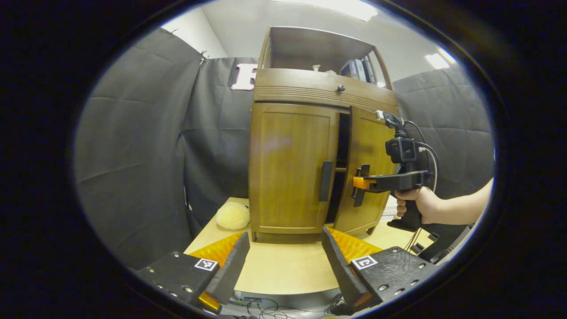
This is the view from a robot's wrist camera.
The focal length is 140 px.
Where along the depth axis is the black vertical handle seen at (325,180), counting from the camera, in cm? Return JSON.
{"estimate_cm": 44.4}

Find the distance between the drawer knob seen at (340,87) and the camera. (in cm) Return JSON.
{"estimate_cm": 39.9}

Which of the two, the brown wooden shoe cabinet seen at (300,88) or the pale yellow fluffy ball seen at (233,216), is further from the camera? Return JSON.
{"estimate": "pale yellow fluffy ball"}

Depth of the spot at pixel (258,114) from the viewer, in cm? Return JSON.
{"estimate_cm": 42.3}

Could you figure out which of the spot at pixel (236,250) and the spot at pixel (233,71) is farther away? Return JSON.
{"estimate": "spot at pixel (233,71)"}

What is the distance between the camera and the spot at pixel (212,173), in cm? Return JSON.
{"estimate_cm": 106.6}

